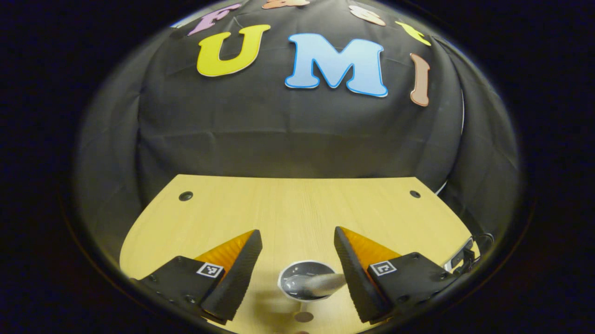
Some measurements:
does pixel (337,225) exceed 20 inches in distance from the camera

No

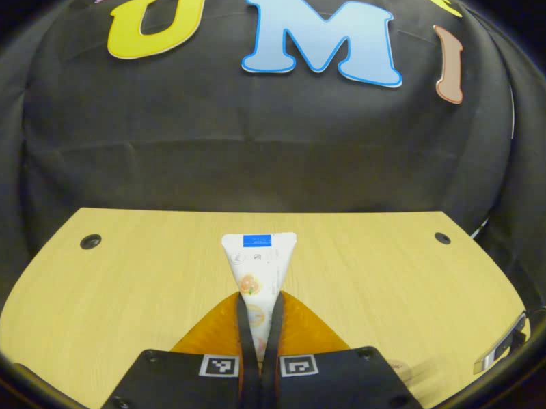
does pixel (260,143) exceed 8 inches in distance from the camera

Yes

